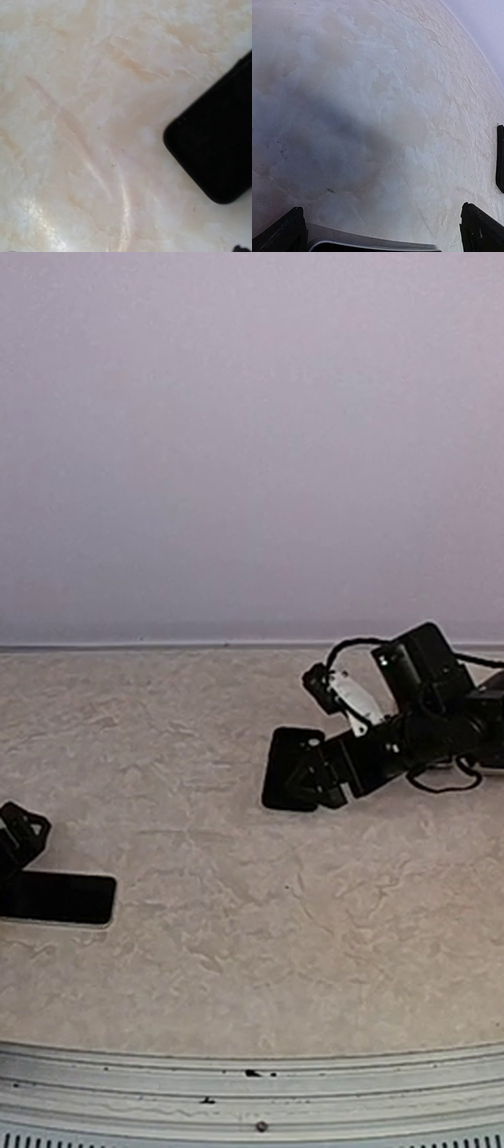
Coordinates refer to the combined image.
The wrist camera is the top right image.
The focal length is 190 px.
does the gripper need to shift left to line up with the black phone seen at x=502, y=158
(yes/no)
No
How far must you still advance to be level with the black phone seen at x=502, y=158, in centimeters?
20.7
